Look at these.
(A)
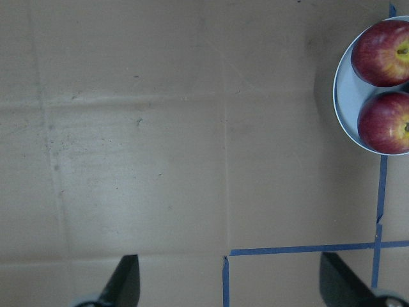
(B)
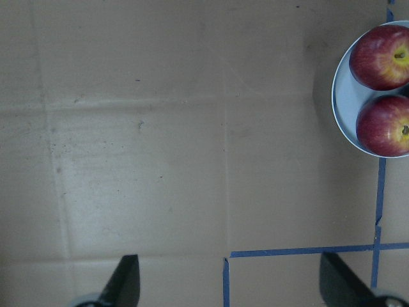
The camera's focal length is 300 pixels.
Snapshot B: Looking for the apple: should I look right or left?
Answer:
Right.
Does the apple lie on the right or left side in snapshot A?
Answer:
Right.
